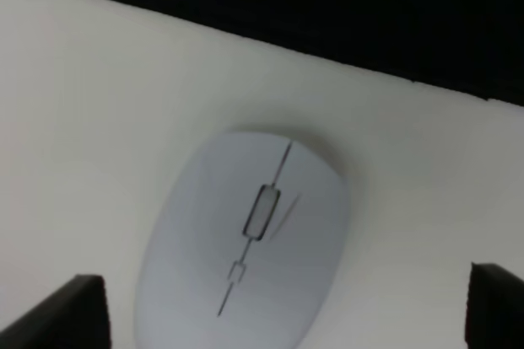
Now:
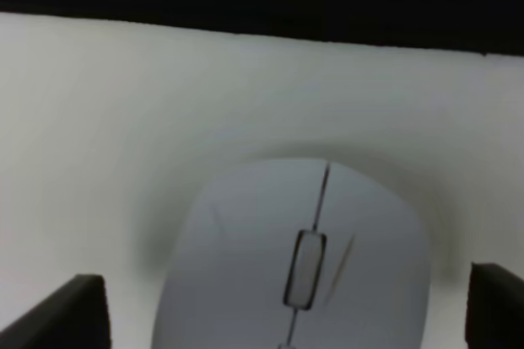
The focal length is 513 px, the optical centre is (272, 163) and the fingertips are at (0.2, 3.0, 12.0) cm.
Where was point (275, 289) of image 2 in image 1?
[237, 224]
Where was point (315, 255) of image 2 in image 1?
[270, 204]
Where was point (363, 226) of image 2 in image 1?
[306, 192]
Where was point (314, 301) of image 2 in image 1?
[264, 235]
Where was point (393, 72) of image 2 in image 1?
[349, 84]
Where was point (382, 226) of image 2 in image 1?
[320, 194]
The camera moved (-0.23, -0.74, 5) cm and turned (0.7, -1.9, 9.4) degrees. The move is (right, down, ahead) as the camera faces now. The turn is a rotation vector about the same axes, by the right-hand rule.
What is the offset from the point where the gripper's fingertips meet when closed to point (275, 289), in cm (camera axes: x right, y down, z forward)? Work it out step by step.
Match in image 1: (237, 224)
Lens distortion: small
Corrected for the turn = (237, 224) rotated by (-0.7, 1.9, -9.4) degrees = (265, 234)
Parallax in y = 234 - 289 = -55 px
Pixels from centre = 234 - 163 = 71 px
Depth = (focal length · move down - pixels from centre · move ahead) / parallax = (513 · (-0.74) - 71 · 5) / (-55) = (-379.62 - 355) / (-55) = -734.62 / (-55) = 13.4 cm
Right of the camera = (x - centre x) · depth / focal length = (275 - 272) · 13.4 / 513 = 0.1 cm
Down from the camera = (y - centre y) · depth / focal length = (289 - 163) · 13.4 / 513 = 3.3 cm
Offset = (right, down, depth) - fingertips = (0.1, 3.3, 13.4) - (0.2, 3.0, 12.0) = (-0.1, 0.3, 1.4) cm
Between the fingers? maybe
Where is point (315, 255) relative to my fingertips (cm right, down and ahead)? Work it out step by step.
Match in image 1: (270, 204)
Lens distortion: small
Corrected for the turn = (270, 204) rotated by (-0.7, 1.9, -9.4) degrees = (294, 209)
Parallax in y = 209 - 255 = -46 px
Pixels from centre = 209 - 163 = 46 px
Depth = (focal length · move down - pixels from centre · move ahead) / parallax = (513 · (-0.74) - 46 · 5) / (-46) = (-379.62 - 230) / (-46) = -609.62 / (-46) = 13.3 cm
Right of the camera = (x - centre x) · depth / focal length = (315 - 272) · 13.3 / 513 = 1.1 cm
Down from the camera = (y - centre y) · depth / focal length = (255 - 163) · 13.3 / 513 = 2.4 cm
Offset = (right, down, depth) - fingertips = (1.1, 2.4, 13.3) - (0.2, 3.0, 12.0) = (0.9, -0.6, 1.3) cm
Between the fingers? maybe
